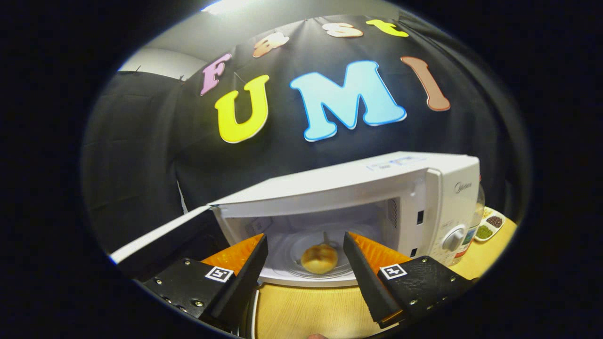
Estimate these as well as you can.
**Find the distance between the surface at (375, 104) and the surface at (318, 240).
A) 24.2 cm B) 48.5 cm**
B)

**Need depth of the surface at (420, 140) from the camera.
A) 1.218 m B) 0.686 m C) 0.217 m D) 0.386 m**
D)

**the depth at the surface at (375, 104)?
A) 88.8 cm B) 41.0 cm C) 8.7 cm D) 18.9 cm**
B)

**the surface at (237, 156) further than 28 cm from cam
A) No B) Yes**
B)

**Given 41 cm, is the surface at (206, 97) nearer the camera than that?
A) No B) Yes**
A)

